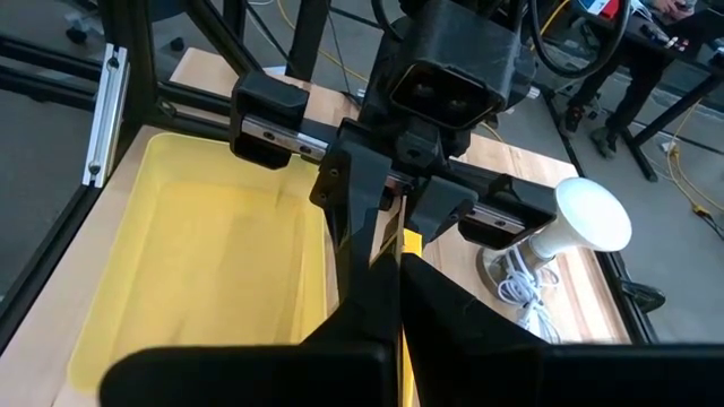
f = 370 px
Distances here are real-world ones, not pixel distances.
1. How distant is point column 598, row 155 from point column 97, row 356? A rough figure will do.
approximately 3.5 m
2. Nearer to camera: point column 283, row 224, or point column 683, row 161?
point column 283, row 224
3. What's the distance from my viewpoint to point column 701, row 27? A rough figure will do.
approximately 2.2 m
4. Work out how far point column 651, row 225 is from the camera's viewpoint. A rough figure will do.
approximately 2.6 m
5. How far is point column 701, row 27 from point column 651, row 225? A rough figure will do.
approximately 1.3 m
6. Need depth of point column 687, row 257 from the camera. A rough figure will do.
approximately 2.5 m
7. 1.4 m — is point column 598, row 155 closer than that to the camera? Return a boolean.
false
